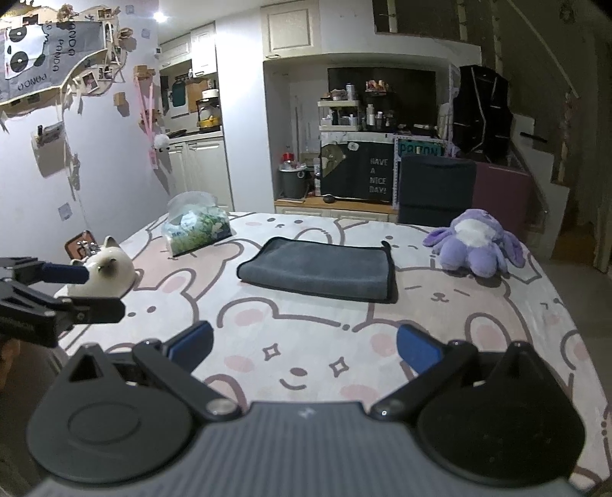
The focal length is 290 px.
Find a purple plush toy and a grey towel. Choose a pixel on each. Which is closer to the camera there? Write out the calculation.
Purple plush toy: at (477, 244), depth ≈ 52.4 cm
Grey towel: at (311, 268), depth ≈ 58.2 cm
Compare the depths: 52.4 < 58.2
Answer: purple plush toy
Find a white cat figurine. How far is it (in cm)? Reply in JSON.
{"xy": [111, 266], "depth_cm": 50.7}
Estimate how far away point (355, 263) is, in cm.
59.4
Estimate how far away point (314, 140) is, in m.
2.583
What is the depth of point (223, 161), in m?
2.443
